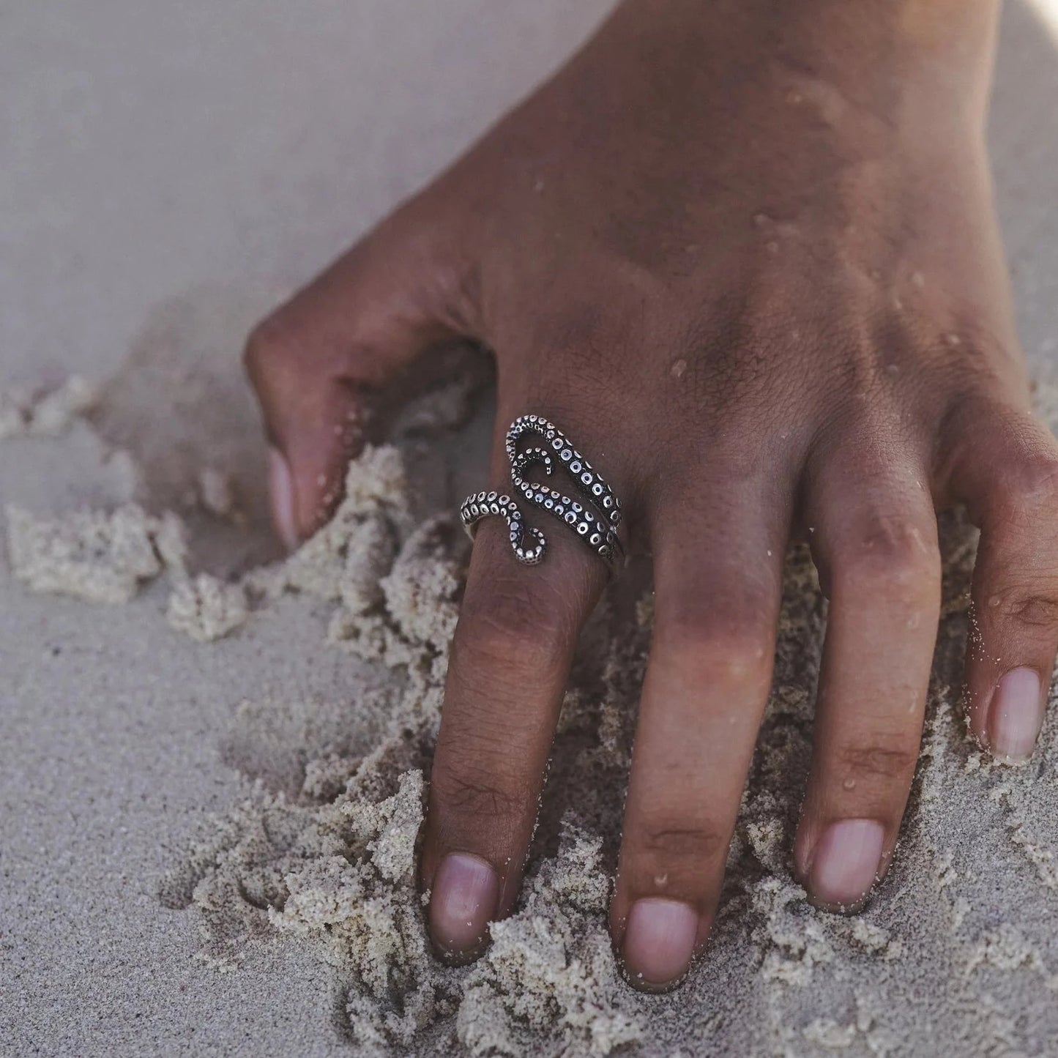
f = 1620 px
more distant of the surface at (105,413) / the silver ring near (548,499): The surface at (105,413).
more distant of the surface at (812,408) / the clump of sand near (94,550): The clump of sand near (94,550).
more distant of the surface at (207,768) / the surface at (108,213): The surface at (108,213).
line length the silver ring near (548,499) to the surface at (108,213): 6.3 inches.
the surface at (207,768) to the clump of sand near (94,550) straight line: 2.0 inches.
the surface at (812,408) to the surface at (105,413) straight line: 5.9 inches.
